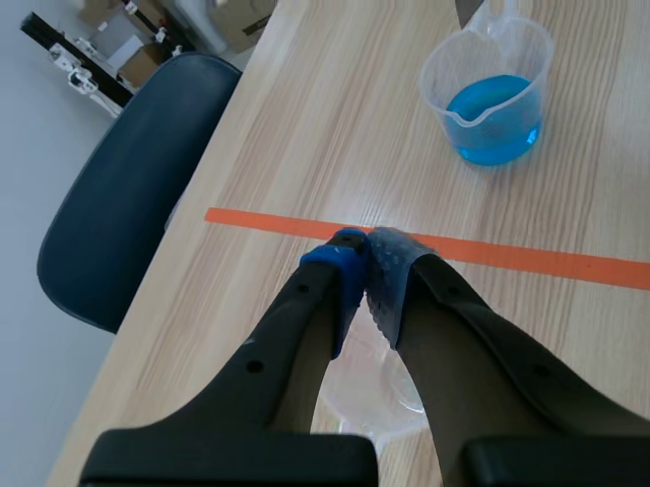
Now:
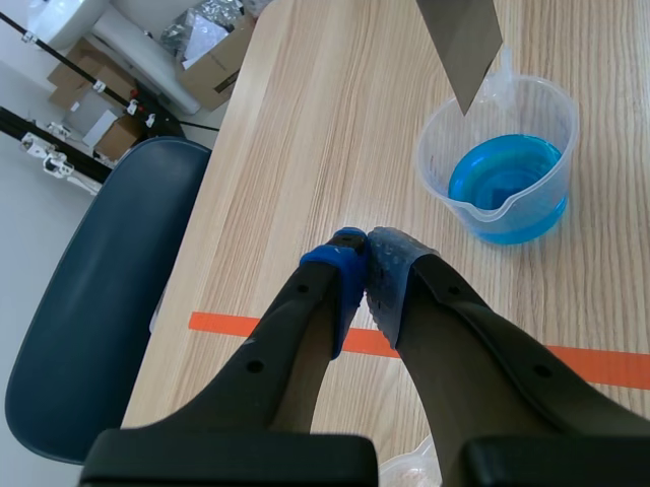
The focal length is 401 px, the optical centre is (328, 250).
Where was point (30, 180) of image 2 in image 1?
[54, 92]
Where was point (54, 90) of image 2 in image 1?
[84, 6]
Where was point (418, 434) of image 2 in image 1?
hidden
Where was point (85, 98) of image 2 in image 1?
[114, 20]
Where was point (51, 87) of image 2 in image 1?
[81, 3]
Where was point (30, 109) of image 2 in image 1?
[60, 20]
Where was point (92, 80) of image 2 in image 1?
[125, 1]
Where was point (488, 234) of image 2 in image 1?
[469, 151]
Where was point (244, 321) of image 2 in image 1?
[254, 215]
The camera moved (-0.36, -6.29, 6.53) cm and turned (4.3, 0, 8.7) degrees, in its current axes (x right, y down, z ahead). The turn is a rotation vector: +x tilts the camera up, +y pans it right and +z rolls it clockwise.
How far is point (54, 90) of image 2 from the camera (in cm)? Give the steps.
Same point in image 1: (84, 6)
Lens distortion: small
With the camera's turn undone = (84, 6) rotated by (-4.3, 0, -8.7) degrees = (63, 83)
Parallax in x = 63 − 54 = 9 px, too small to triangulate
Depth ≈ 205.7 cm
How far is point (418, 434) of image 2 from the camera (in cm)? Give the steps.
Same point in image 1: hidden, so can't triangulate
Depth ≈ 27.7 cm
